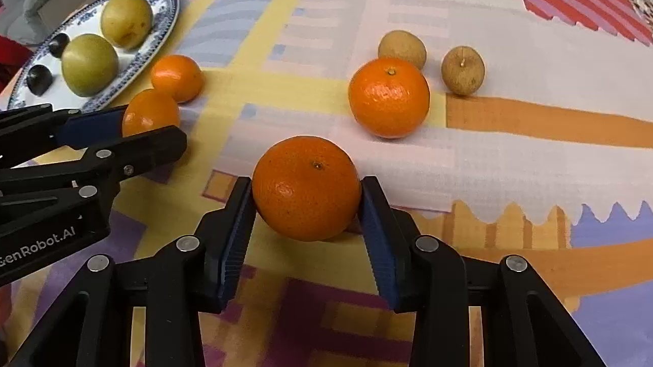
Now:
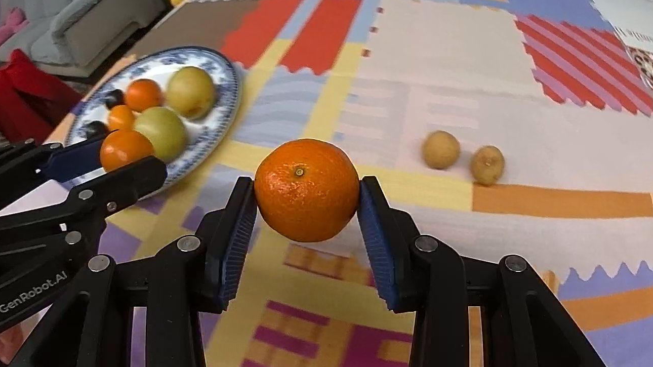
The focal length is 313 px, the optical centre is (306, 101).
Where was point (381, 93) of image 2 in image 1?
[334, 6]
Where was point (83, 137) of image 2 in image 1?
[27, 86]
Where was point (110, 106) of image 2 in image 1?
[54, 51]
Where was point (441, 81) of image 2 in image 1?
out of view
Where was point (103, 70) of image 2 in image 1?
hidden
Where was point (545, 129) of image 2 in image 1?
[532, 43]
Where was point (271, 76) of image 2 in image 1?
[214, 1]
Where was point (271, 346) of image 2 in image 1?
hidden
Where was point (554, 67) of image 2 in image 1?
out of view
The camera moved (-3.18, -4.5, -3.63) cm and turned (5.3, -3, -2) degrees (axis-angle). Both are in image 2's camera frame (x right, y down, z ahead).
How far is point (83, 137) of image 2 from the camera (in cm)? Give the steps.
In image 1: (27, 86)
Lens distortion: too large to triangulate
Estimated depth ~ 28.5 cm
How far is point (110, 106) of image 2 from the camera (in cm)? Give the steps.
In image 1: (54, 51)
Lens distortion: too large to triangulate
Estimated depth ~ 30.5 cm
